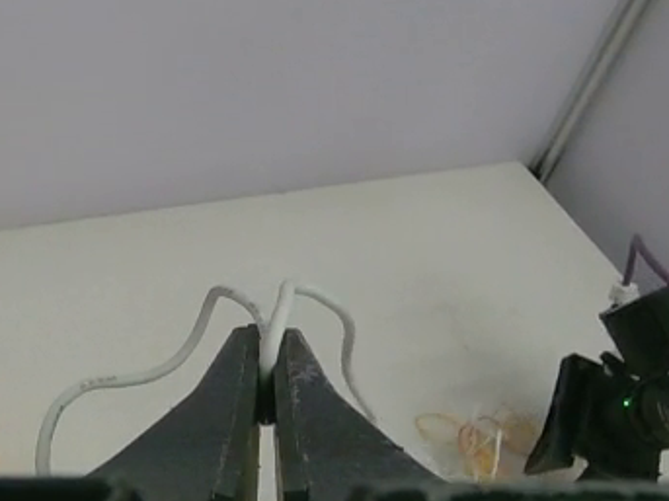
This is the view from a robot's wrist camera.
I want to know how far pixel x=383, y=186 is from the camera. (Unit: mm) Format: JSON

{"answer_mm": 1046}

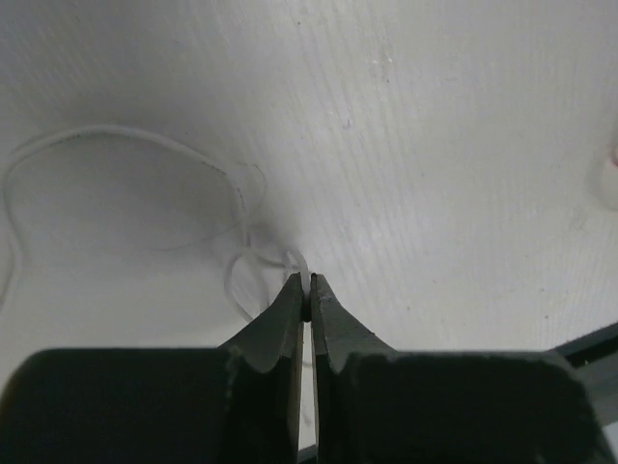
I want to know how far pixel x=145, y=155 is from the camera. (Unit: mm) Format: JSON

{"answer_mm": 119}

